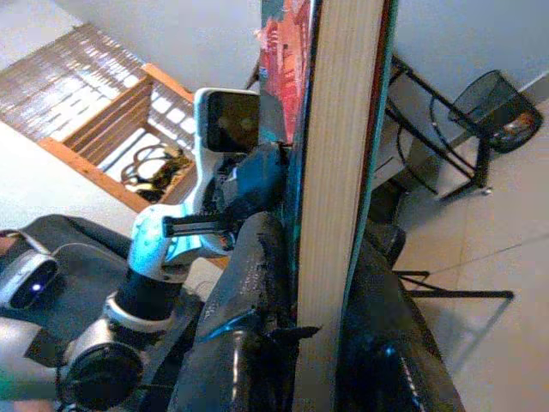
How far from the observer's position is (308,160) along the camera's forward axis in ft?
0.199

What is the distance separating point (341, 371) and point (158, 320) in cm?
32.5

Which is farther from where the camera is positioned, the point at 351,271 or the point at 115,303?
the point at 115,303

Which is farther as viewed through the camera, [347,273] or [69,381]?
[69,381]

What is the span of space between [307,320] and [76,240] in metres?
0.995

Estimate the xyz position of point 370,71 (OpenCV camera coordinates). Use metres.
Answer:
(0.017, -0.023, 0.059)

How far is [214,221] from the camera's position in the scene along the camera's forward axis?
20.1 centimetres

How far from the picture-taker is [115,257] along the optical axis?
35.69 inches

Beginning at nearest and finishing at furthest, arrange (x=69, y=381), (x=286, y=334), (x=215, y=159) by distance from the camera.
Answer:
1. (x=286, y=334)
2. (x=215, y=159)
3. (x=69, y=381)

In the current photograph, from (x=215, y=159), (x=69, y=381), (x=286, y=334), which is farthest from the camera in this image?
(x=69, y=381)

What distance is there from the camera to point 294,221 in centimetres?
6.4

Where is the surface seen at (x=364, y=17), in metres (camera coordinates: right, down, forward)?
(0.015, -0.031, 0.057)

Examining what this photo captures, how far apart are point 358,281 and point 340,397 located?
0.070 ft

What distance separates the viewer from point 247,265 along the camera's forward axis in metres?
0.068

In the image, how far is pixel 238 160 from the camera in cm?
23.2

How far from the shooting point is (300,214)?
0.062 m

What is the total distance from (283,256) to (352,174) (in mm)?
23

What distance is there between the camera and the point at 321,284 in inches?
2.47

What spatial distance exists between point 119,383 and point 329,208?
0.351 meters

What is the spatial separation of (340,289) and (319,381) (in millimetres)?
19

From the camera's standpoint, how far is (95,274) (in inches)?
34.21

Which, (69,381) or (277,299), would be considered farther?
(69,381)

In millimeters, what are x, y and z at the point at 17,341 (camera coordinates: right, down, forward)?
(-240, 129, 326)
